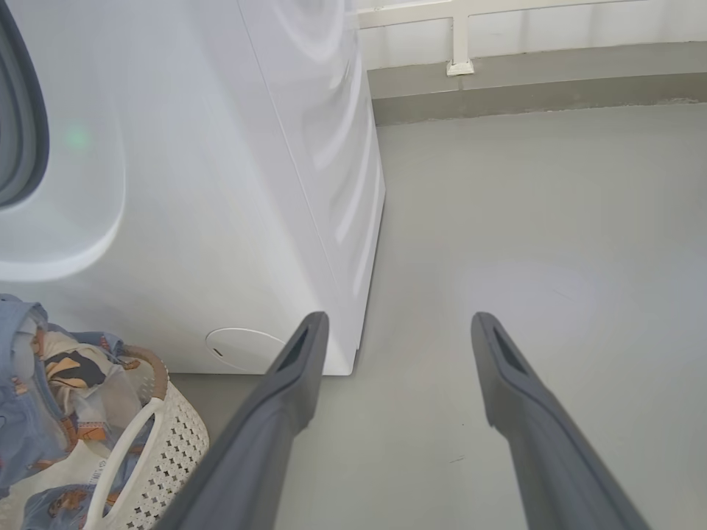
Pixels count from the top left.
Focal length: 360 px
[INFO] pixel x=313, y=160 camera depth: 32.7 centimetres.
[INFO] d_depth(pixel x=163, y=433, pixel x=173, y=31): 16.2 centimetres.
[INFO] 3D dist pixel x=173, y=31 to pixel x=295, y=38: 12.8 centimetres.
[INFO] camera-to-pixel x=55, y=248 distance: 35.5 centimetres.
